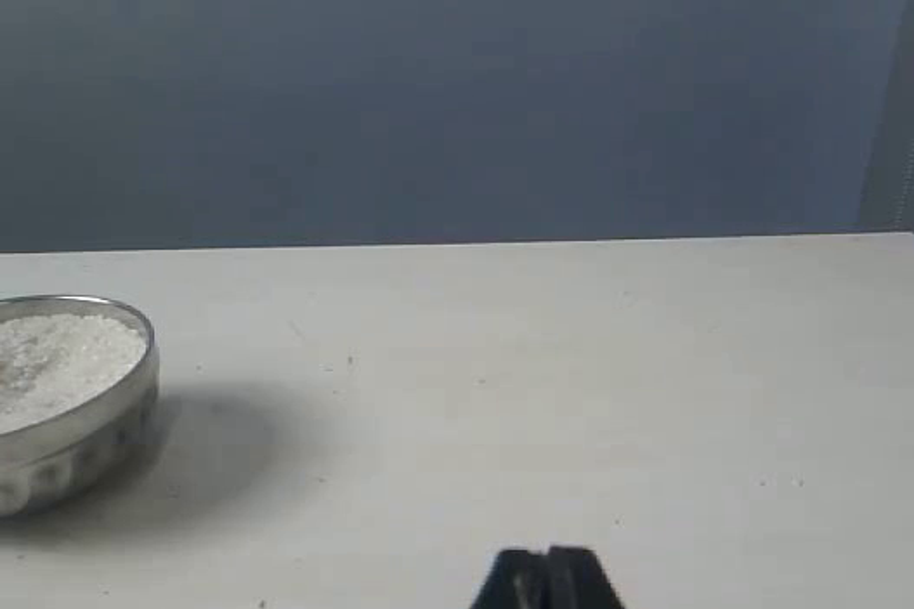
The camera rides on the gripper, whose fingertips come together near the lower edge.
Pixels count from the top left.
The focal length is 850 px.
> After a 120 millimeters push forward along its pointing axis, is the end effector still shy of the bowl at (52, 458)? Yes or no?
Yes
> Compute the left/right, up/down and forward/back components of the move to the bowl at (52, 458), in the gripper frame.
Left by 20.9 centimeters, down by 8.8 centimeters, forward by 23.3 centimeters
